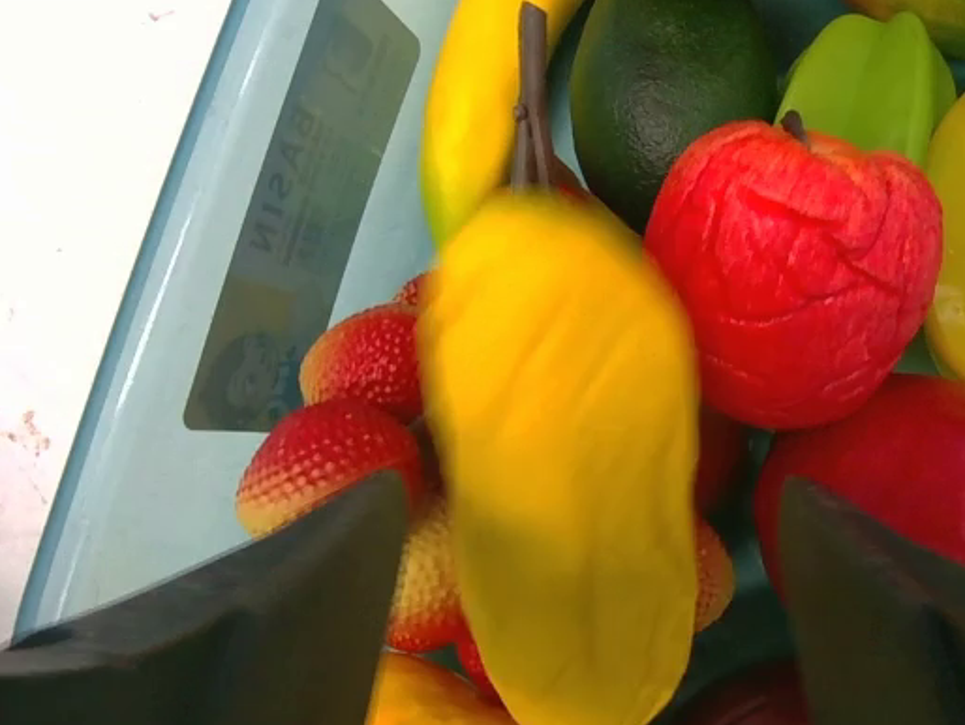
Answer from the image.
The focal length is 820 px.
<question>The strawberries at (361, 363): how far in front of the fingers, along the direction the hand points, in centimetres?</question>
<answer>Roughly 4.5 cm</answer>
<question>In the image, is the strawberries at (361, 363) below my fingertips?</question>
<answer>No</answer>
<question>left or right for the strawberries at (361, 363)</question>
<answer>Left</answer>
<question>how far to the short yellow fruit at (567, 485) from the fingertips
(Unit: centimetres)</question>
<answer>Roughly 0.8 cm</answer>
